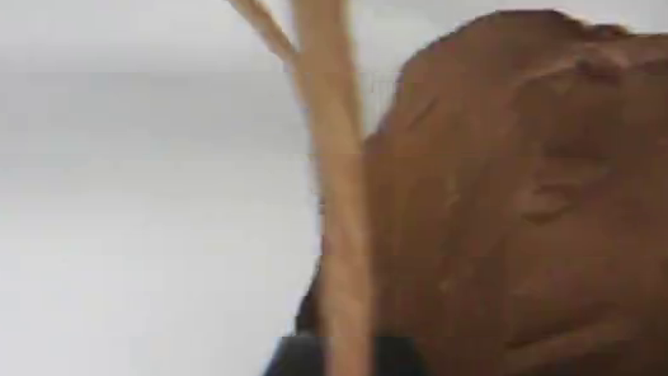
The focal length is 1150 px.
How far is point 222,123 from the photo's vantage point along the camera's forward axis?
633 millimetres

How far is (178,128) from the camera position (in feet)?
2.060

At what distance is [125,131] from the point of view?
622mm

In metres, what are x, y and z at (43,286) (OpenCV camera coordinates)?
(-0.132, 0.045, 0.531)

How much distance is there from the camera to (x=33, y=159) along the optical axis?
598 millimetres

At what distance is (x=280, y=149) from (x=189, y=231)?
82 mm

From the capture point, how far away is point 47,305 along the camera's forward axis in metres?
0.522

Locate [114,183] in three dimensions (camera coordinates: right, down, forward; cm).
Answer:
(-11.1, -0.2, 58.9)

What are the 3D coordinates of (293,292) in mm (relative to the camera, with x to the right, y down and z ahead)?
(-19, 48, 538)

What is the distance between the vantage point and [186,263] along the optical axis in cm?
55.0

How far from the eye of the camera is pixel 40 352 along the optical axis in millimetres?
501

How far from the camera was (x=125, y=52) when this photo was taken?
68.0 centimetres

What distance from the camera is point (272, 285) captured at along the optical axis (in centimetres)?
54.2
